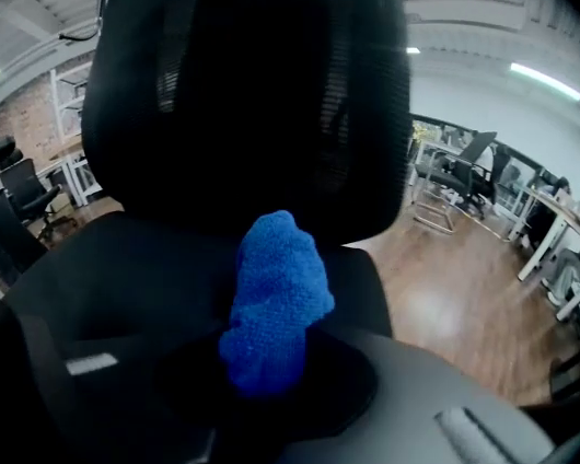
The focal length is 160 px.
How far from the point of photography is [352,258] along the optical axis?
0.181 meters

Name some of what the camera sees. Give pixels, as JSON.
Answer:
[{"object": "black chair seat", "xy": [136, 274]}, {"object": "mesh backrest", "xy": [245, 87]}, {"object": "blue cloth", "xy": [276, 290]}]

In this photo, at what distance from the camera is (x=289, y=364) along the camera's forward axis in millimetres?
71

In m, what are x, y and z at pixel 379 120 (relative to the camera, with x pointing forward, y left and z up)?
(0.109, -0.071, 0.086)

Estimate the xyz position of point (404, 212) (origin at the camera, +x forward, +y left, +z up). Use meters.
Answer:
(1.557, -1.182, 0.195)

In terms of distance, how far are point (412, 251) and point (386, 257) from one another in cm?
26.3

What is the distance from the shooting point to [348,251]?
0.626 ft

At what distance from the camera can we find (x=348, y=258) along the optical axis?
0.592 feet

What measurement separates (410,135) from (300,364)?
0.175 meters

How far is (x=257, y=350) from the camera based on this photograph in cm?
7.0

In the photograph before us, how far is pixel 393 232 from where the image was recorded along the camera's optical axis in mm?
1247

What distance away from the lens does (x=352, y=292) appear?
0.145 metres

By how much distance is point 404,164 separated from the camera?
0.124 metres
